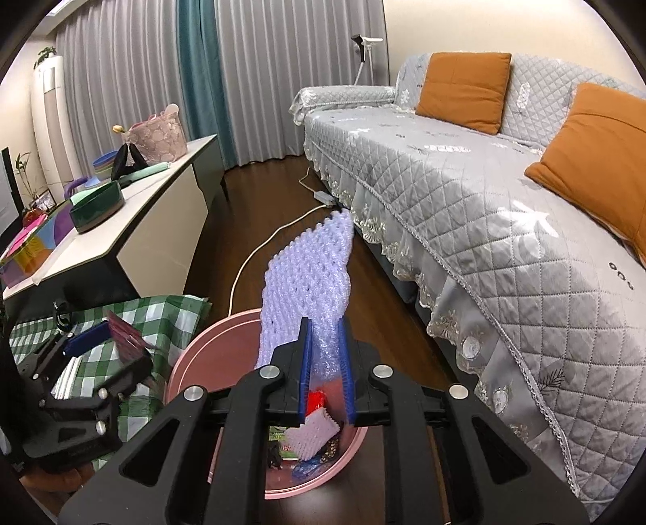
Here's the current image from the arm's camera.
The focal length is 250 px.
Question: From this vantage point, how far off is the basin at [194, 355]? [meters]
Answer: 0.292 m

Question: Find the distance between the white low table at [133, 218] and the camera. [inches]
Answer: 13.5 in

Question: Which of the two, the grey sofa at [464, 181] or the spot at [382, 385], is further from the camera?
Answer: the grey sofa at [464, 181]

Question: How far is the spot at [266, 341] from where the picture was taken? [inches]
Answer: 6.0 in

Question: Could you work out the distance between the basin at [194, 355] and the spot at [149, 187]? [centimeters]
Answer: 44.3 cm

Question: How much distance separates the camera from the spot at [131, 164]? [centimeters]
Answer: 56.5 cm

